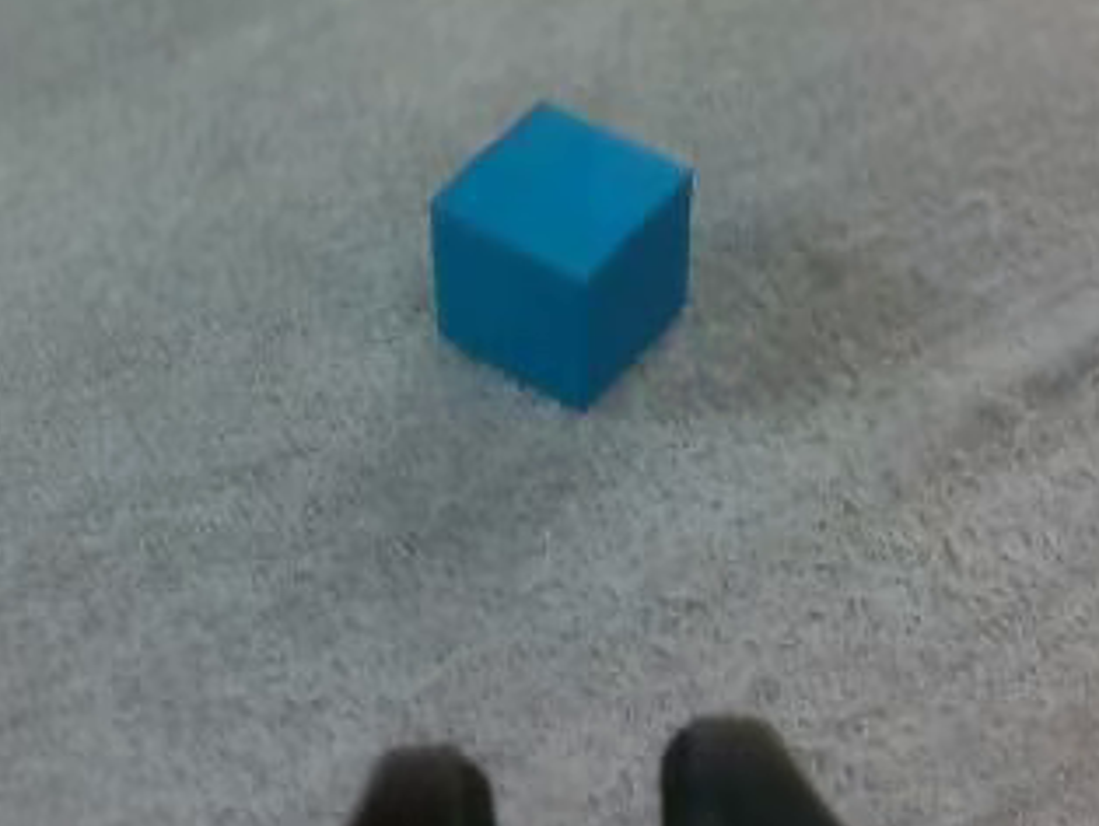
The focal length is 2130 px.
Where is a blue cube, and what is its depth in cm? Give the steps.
Position in the image: (561, 246)
Opposite edges: (503, 373), (612, 135)
Size in the image = √((612 - 503)² + (373 - 135)²) = 262 px
Actual size ≈ 5.0 cm
Depth = focal length × actual size / size in the image = 2130 × 5.0 / 262 = 40.6 cm
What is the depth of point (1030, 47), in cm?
45.8
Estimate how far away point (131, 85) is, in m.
0.468
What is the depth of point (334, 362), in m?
0.412
